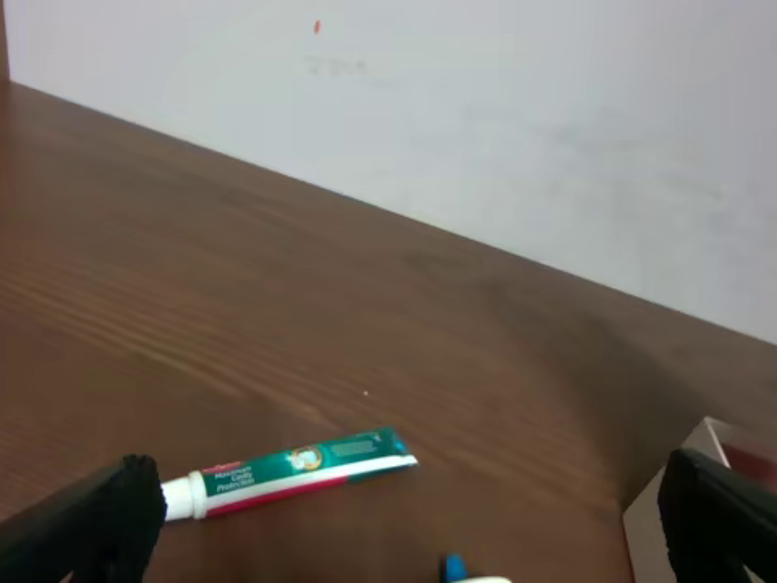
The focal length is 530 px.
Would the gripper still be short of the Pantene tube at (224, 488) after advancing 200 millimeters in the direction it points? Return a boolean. False
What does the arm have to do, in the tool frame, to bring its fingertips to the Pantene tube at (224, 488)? Shift 3.2 inches left, 4.7 inches down and 4.4 inches forward.
